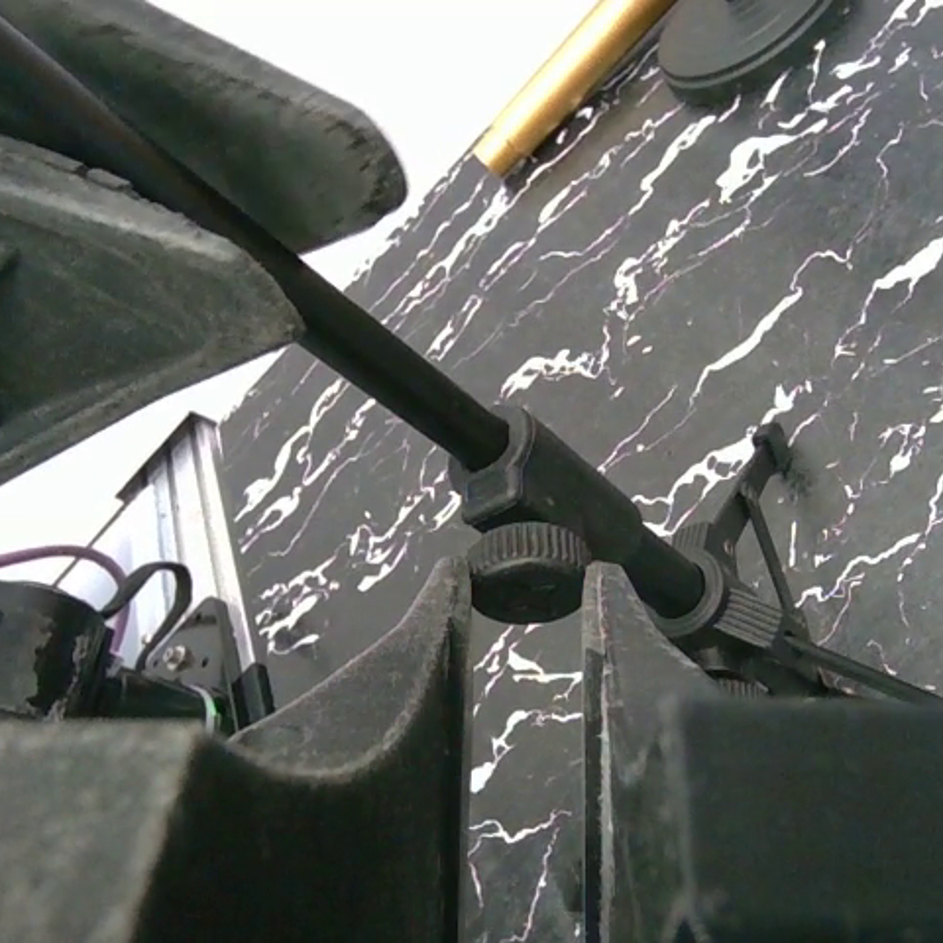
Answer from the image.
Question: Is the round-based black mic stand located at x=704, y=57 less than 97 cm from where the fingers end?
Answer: yes

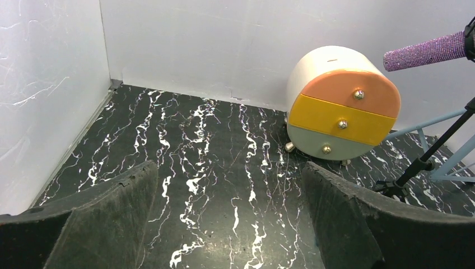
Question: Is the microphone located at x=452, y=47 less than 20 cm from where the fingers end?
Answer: no

